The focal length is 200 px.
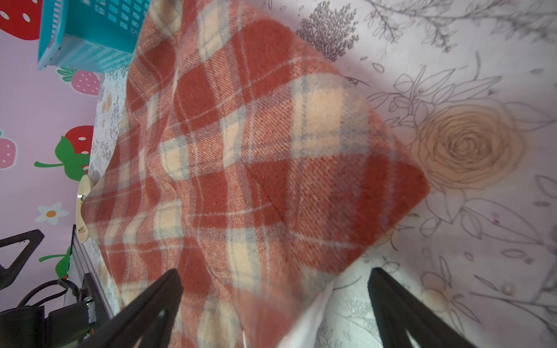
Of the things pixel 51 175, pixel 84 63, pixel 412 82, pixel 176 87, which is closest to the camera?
pixel 412 82

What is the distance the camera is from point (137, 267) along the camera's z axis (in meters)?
0.267

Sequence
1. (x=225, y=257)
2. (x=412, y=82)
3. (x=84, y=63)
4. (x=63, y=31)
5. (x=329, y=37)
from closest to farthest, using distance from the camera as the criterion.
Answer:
(x=412, y=82)
(x=329, y=37)
(x=225, y=257)
(x=63, y=31)
(x=84, y=63)

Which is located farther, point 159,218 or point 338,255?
point 159,218

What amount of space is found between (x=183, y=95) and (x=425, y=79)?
192 millimetres

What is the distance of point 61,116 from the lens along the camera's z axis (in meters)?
0.520

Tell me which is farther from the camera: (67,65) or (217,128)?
(67,65)

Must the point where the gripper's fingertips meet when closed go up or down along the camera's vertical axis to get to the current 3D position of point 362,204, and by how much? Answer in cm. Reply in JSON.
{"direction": "up", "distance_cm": 3.6}

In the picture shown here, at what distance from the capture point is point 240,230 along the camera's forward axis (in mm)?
150

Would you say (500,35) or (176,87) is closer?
(500,35)

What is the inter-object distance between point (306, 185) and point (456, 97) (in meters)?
0.084

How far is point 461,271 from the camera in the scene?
0.092m

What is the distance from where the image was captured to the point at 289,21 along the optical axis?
6.32 inches

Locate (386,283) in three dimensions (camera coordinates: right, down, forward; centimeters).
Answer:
(4.7, 4.4, 8.1)

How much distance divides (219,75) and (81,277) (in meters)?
0.658

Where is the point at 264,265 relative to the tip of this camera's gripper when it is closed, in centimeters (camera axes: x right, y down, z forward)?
(-0.6, 0.9, 3.5)

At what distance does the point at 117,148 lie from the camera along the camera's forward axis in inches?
13.99

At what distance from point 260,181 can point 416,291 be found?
10.2 centimetres

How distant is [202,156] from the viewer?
0.186 metres

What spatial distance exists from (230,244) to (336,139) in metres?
0.117

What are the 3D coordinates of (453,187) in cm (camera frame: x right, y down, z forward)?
(8.7, 0.8, 9.5)

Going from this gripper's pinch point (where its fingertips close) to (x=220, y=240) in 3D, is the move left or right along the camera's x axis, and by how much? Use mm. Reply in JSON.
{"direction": "left", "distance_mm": 47}

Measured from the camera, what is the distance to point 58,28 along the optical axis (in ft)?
0.711

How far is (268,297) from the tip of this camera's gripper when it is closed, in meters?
0.035

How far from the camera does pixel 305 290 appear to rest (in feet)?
0.307

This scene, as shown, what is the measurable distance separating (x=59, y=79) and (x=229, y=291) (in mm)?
696

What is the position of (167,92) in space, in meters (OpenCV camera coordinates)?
(-0.141, -0.096, 0.257)
